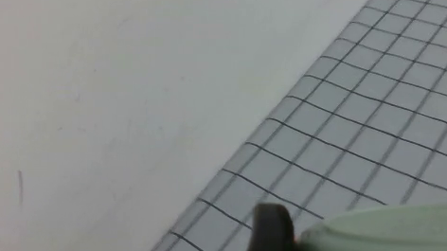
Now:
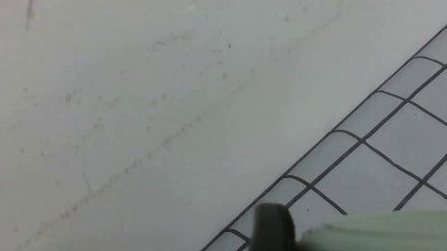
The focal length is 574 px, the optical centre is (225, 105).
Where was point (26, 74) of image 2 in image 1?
[23, 233]
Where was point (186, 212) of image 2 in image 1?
out of view
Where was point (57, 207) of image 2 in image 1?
out of view
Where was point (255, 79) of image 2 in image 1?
[139, 197]
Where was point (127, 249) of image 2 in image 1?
out of view
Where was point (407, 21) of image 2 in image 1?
[240, 131]
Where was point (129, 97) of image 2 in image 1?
[70, 227]
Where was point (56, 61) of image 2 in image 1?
[35, 224]
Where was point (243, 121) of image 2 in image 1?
[138, 218]
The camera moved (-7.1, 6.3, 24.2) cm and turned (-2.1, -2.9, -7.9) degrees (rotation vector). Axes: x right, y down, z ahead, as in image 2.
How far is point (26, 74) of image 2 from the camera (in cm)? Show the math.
In image 1: (23, 233)
Lens distortion: small
Without the rotation = (23, 233) rotated by (2.1, 2.9, 7.9) degrees = (42, 183)
Disparity in y = 183 − 74 = 109 px
Pixels from centre = 183 − 105 = 78 px
Depth = (focal length × move down − pixels from centre × move ahead) ÷ disparity = (574 × 6.3 − 78 × 24.2) ÷ 109 = (3616.2 − 1887.6) ÷ 109 = 1728.6 ÷ 109 = 15.9 cm
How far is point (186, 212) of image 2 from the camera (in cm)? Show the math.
In image 1: out of view, so can't triangulate
Depth ≈ 27.1 cm
